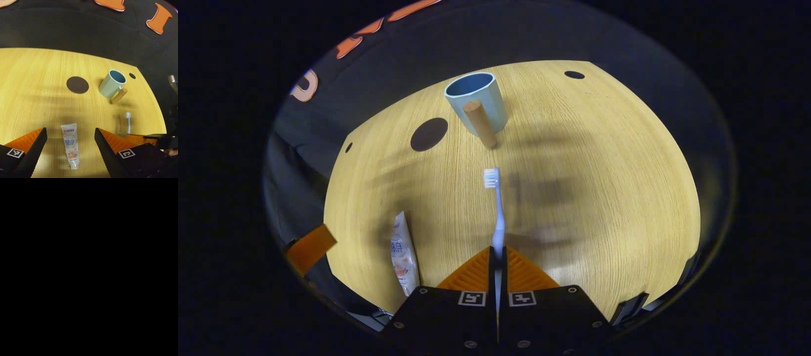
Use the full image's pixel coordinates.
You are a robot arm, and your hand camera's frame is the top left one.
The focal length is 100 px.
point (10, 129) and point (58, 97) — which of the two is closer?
point (10, 129)

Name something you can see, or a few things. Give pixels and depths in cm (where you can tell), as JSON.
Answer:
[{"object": "wooden desktop", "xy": [14, 98], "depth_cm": 27.8}, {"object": "white toothpaste tube", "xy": [70, 145]}, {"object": "dark round coaster", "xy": [77, 84], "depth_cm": 42.6}, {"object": "toothbrush", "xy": [128, 122], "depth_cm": 38.7}, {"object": "pale blue cup", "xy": [112, 83], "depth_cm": 35.9}]

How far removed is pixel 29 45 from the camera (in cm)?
48.5

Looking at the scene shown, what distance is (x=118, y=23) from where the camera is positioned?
1.331ft

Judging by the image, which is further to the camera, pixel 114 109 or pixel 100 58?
pixel 100 58

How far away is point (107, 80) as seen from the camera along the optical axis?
1.236 ft

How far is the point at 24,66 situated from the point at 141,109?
2.195 feet

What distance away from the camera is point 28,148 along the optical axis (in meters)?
0.069

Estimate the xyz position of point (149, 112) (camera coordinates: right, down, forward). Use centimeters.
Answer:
(36.8, 15.4, 47.4)

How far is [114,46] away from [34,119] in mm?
624

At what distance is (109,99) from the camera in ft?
1.418

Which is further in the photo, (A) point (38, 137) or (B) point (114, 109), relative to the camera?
(B) point (114, 109)

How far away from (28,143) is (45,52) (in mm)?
576

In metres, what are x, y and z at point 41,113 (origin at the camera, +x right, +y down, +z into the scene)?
(-0.161, 0.100, 0.292)

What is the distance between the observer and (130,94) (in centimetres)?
50.7

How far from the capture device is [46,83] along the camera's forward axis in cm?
37.8

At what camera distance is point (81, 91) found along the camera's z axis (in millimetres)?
409

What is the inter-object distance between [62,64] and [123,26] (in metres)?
0.452
